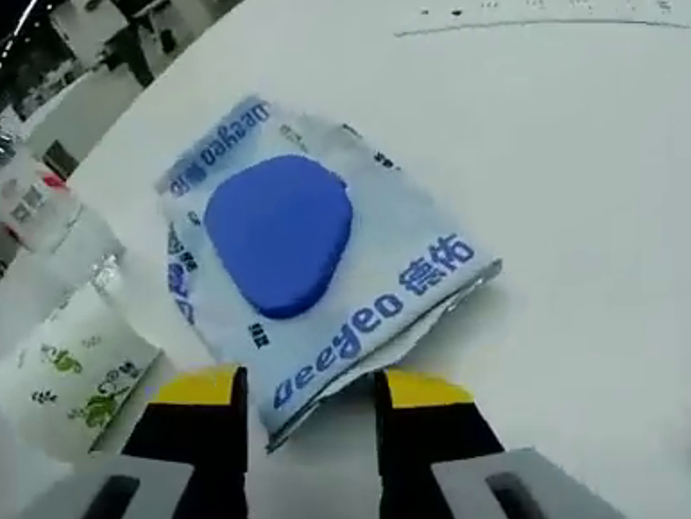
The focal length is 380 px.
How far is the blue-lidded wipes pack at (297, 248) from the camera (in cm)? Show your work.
Actual size: about 12.4 cm
Edge pixels: (200, 336), (392, 165)
Size in pixels = sqrt((392 - 200)^2 + (336 - 165)^2) = 257 px
Depth = focal length * actual size / size in pixels = 380 * 12.4 / 257 = 18.3 cm
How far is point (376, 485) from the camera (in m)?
0.102
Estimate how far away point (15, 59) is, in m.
4.158
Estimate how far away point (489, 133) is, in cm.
18.4
